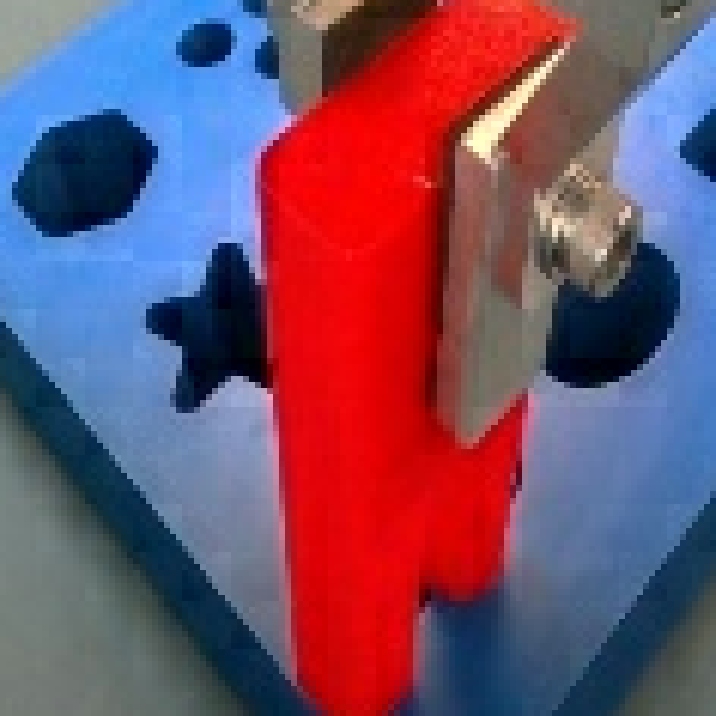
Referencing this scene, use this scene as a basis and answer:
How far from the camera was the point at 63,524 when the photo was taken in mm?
284

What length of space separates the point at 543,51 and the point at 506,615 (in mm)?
103

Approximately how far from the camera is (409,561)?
0.16 metres

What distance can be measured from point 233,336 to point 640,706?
0.14 m

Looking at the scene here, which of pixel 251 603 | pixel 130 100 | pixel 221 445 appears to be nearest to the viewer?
pixel 251 603

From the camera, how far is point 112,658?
0.852ft

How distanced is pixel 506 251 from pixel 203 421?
134 mm

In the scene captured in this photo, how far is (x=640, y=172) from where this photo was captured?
0.27 m

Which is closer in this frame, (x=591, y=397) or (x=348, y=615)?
(x=348, y=615)

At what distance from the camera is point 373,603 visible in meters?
0.16

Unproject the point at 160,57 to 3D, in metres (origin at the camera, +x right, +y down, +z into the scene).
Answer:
(-0.063, -0.072, 0.316)

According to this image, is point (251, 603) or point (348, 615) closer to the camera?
point (348, 615)

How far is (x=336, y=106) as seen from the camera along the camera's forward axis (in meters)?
0.13

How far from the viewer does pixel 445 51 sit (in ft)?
0.45

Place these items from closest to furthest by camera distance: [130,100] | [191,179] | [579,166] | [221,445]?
1. [579,166]
2. [221,445]
3. [191,179]
4. [130,100]

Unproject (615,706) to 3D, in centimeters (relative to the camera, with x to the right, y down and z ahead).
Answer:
(6.7, 6.7, 23.9)

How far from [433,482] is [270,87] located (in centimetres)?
17.1

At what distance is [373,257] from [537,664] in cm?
10.5

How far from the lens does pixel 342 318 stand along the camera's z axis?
0.12 m

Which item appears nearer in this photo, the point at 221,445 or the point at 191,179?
the point at 221,445

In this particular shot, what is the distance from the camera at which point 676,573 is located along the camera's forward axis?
223mm

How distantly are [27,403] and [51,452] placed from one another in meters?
0.02

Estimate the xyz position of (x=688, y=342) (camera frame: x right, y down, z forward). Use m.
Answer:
(0.083, -0.002, 0.240)
